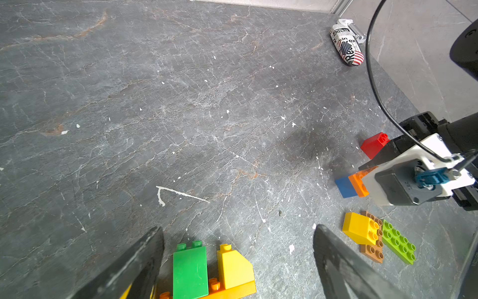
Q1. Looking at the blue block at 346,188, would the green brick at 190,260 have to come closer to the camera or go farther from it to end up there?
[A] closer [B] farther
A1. B

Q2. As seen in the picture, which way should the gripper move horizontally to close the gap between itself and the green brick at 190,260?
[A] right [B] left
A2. B

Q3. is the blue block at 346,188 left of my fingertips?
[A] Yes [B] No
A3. B

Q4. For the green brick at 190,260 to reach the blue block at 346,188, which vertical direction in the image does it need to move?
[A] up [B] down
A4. A

